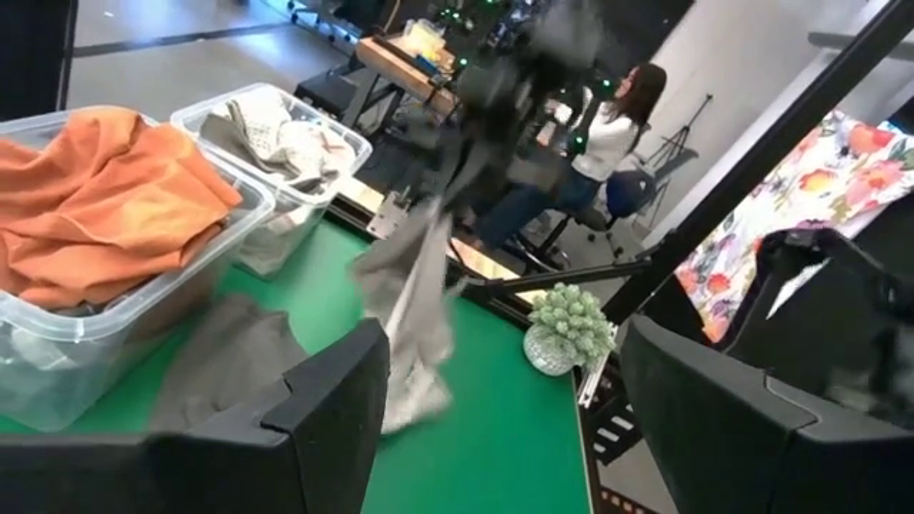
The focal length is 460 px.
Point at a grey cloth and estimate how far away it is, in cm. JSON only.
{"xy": [239, 351], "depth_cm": 49.3}
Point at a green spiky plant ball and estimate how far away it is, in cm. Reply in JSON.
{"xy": [566, 314], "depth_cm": 83.2}
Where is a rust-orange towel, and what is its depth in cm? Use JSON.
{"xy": [119, 199], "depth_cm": 37.4}
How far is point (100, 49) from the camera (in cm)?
220.6
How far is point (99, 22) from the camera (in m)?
2.372
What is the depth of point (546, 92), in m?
0.420
